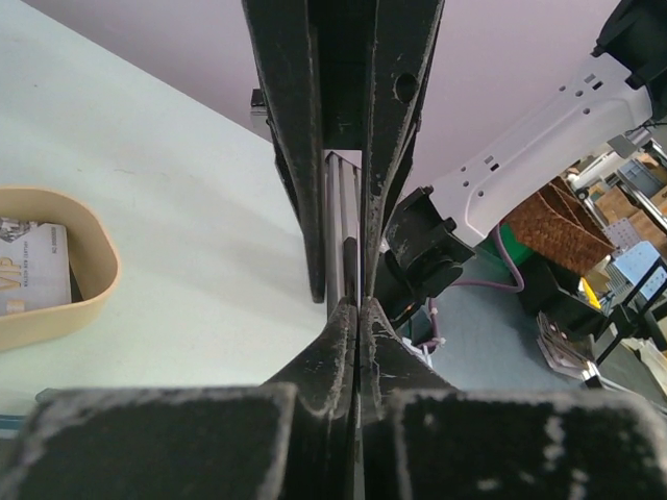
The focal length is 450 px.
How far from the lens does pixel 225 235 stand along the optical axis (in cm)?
46.6

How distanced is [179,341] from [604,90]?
0.397 metres

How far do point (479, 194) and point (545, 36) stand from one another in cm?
37.2

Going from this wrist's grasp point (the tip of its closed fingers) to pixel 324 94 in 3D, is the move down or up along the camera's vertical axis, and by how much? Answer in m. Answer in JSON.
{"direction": "up", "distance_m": 0.077}

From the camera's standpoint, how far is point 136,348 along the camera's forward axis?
13.11 inches

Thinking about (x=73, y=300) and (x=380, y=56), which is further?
(x=73, y=300)

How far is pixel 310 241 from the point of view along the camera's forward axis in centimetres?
16.4

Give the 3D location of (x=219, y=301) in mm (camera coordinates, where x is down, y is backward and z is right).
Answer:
(46, -405, -101)

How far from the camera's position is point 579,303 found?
711 millimetres

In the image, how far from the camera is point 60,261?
320 millimetres

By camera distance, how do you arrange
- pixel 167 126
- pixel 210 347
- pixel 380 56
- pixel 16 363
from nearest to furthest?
pixel 380 56 < pixel 16 363 < pixel 210 347 < pixel 167 126

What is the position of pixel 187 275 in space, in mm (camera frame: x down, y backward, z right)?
(23, -405, -129)

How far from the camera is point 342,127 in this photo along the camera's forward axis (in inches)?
7.02

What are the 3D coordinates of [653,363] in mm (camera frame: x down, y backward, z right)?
(744, -2784, 2108)

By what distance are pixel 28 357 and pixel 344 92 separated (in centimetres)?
26.0

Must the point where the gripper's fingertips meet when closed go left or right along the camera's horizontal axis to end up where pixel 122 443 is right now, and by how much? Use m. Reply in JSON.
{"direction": "left", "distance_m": 0.023}

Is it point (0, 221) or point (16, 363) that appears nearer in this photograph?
point (16, 363)

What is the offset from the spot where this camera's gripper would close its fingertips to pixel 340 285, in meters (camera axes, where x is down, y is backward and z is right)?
(0.023, -0.372, 0.000)

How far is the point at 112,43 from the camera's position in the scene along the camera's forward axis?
24.39 inches

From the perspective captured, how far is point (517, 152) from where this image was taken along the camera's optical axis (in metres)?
0.389

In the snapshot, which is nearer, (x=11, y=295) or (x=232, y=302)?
(x=11, y=295)

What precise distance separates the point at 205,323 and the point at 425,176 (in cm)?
51.5

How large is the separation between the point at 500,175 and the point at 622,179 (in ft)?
13.150

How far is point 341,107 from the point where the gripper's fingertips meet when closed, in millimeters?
77

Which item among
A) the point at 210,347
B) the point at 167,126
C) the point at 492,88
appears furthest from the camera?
the point at 492,88

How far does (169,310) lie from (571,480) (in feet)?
1.223

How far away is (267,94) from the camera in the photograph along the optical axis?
0.491ft
